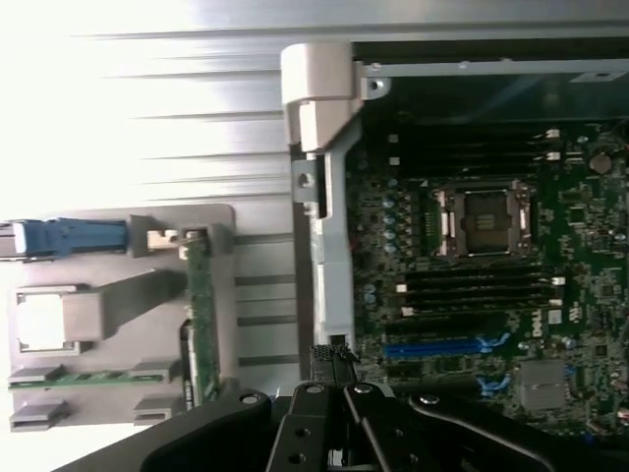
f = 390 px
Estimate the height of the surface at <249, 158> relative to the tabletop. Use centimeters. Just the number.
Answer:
0.0
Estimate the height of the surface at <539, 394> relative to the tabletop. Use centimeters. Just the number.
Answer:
1.9
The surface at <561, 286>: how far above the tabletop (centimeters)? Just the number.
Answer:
2.8
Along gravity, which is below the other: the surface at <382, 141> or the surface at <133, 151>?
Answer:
surface at <133, 151>
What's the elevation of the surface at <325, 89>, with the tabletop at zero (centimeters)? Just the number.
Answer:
16.8
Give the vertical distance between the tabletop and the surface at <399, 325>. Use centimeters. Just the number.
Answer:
1.8
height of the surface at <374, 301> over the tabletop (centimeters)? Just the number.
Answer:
1.8
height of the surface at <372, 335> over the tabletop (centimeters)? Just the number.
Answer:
1.7
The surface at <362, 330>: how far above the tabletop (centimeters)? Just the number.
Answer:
1.8
